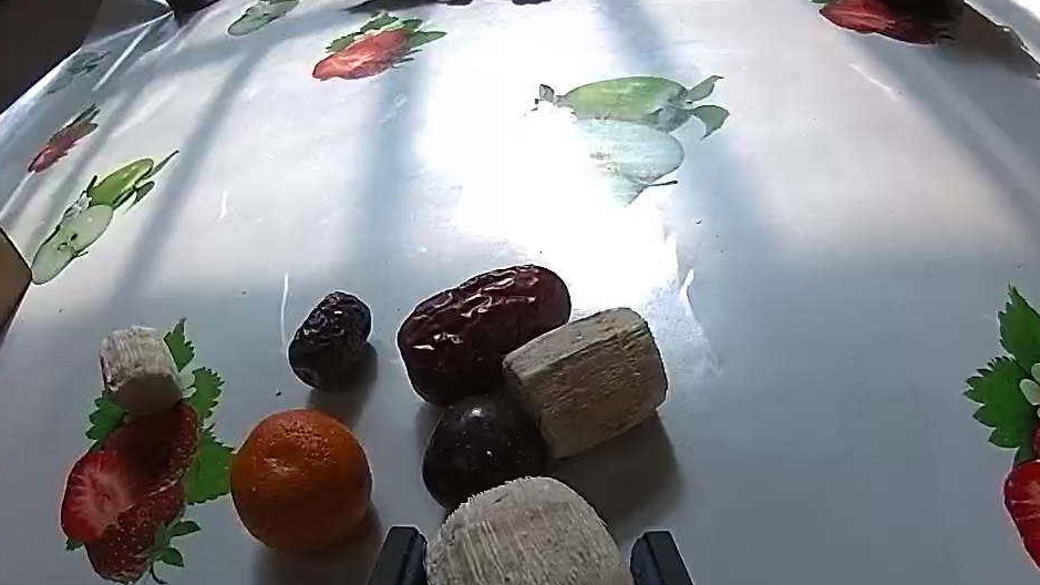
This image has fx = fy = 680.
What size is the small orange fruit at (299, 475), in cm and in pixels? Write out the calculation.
Real span ≈ 3.2 cm
Edges: (288, 411), (312, 550)
Span in the image = sqrt((312 - 288)^2 + (550 - 411)^2) = 141 px
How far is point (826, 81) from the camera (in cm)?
23.2
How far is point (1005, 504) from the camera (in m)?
0.120
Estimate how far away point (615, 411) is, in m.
0.142
